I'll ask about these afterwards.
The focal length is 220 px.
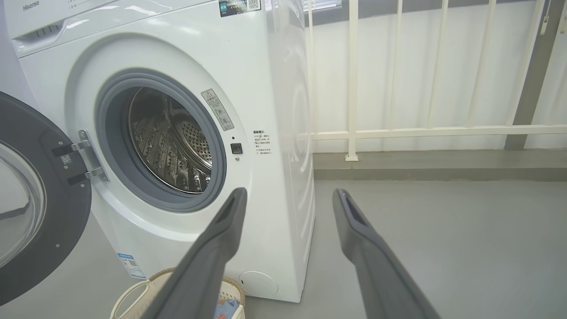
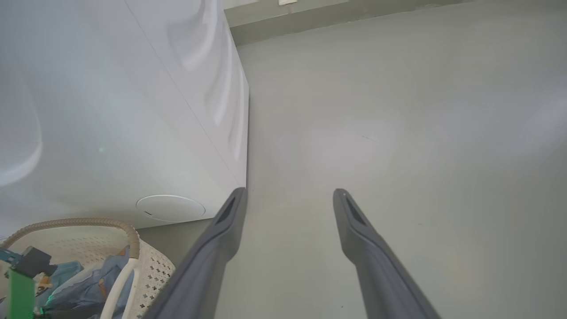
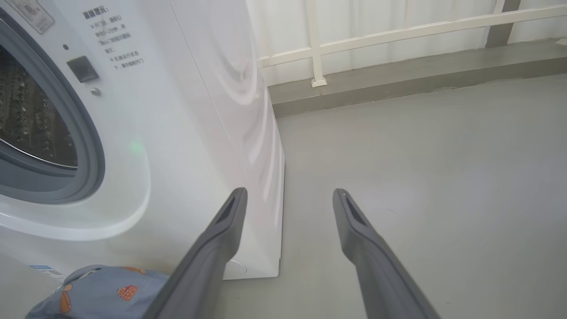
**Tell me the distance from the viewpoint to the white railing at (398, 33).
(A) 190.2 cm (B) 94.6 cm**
(B)

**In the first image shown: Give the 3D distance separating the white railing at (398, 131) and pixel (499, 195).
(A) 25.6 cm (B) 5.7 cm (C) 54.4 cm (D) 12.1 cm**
(C)

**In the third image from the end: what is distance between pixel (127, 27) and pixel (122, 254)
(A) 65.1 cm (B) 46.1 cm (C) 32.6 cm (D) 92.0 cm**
(A)

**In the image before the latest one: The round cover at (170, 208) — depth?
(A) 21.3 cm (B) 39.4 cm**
(B)

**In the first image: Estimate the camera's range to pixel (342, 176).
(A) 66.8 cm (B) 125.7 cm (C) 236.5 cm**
(B)

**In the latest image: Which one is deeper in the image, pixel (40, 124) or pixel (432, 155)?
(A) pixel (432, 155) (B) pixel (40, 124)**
(A)

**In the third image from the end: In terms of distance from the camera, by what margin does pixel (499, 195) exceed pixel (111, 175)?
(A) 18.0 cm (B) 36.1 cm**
(B)

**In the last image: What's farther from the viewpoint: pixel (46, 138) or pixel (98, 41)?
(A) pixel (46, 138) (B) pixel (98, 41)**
(A)

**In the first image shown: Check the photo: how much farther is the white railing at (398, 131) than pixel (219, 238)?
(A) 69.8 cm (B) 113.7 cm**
(B)

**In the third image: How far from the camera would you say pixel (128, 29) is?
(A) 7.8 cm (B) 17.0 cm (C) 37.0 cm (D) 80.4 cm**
(B)

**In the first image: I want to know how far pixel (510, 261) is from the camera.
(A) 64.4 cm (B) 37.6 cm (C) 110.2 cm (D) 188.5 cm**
(A)

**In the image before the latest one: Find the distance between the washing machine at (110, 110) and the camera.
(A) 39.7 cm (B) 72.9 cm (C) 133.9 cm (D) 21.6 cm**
(D)

